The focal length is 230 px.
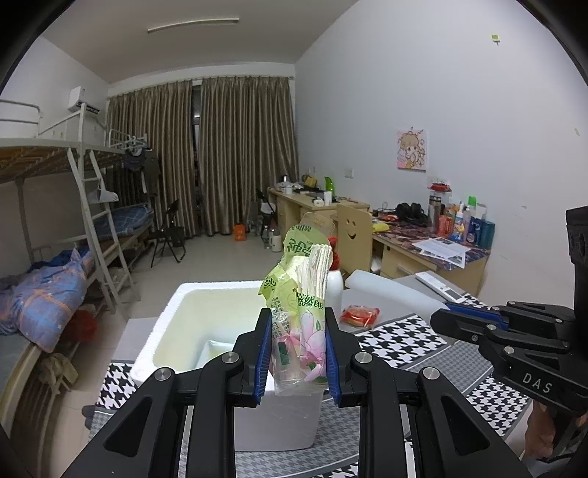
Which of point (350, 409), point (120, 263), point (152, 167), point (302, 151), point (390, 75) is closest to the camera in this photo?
point (350, 409)

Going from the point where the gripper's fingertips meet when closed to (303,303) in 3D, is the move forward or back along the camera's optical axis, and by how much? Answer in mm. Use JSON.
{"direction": "back", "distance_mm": 26}

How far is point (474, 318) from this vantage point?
0.113m

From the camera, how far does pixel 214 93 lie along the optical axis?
2814mm

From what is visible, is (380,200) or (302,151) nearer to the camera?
(380,200)

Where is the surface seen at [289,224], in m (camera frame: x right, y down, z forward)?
(-0.079, -0.375, 2.704)

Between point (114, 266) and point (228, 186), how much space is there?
220.0 centimetres

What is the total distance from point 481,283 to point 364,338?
3.669 ft

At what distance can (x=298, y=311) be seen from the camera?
10.4 cm

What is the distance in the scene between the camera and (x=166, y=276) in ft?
7.451

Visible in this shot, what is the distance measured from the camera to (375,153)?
5.873ft

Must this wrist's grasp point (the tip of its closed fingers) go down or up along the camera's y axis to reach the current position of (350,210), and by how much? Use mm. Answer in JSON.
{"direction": "up", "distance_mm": 292}

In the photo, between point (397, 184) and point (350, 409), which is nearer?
point (350, 409)

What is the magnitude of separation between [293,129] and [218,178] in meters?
1.538

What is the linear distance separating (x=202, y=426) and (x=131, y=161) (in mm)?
3020

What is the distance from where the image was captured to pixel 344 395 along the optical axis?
6.5 centimetres

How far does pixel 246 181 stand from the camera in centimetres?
356.3

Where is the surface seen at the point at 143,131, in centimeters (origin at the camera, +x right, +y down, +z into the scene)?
(-248.3, -201.9, 263.8)

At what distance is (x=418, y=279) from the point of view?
0.636m

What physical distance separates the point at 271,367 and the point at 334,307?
288 mm

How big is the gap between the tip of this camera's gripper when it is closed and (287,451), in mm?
231

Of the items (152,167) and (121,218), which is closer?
(121,218)

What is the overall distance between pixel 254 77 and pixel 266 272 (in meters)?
3.270

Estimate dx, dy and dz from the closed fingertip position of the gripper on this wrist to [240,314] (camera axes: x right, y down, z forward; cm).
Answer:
(-7.8, 4.9, 17.7)

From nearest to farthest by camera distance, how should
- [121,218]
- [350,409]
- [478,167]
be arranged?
1. [350,409]
2. [478,167]
3. [121,218]

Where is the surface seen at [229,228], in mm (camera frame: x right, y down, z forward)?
(-1122, -457, 3671)

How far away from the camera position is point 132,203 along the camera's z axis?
2.996m
